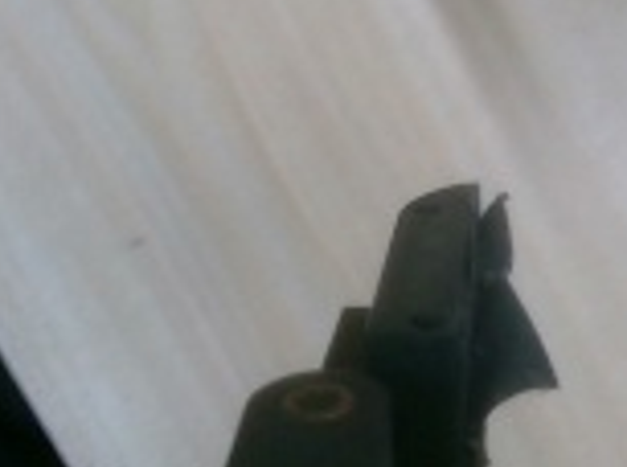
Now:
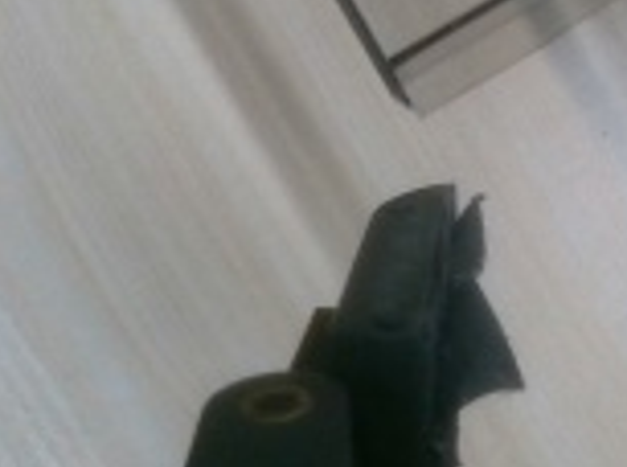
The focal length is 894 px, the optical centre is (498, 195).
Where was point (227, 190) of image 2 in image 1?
[395, 49]
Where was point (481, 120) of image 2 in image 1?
out of view
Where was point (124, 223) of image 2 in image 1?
[289, 77]
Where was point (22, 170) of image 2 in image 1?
[187, 15]
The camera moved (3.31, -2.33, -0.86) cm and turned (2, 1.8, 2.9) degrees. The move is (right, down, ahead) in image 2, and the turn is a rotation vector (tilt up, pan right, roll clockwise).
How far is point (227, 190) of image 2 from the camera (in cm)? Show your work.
Same point in image 1: (395, 49)
Lens distortion: small
Corrected for the turn = (395, 49) rotated by (-2, -1.8, -2.9) degrees = (361, 86)
Shift in x = 361 − 227 = 134 px
Pixels from centre = 361 − 498 = -137 px
Depth = (focal length × move right − pixels from centre × move ahead) / shift = (894 × 3.31 − (-137) × (-0.86)) / 134 = (2959.14 − 117.82) / 134 = 2841.32 / 134 = 21.2 cm
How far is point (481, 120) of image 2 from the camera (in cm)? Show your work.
Same point in image 1: out of view, so can't triangulate
Estimated depth ≈ 21.7 cm
